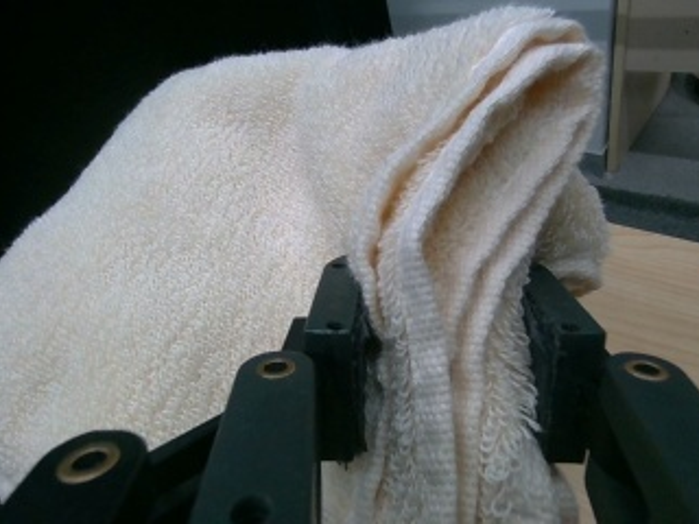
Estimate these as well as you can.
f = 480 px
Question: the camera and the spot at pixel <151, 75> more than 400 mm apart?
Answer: Yes.

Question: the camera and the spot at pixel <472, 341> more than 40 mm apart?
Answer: Yes.

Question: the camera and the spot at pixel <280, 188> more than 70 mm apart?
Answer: Yes.

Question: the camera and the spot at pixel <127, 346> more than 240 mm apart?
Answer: No.

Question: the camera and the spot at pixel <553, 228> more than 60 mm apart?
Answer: Yes.

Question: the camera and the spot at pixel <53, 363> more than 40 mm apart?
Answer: Yes.

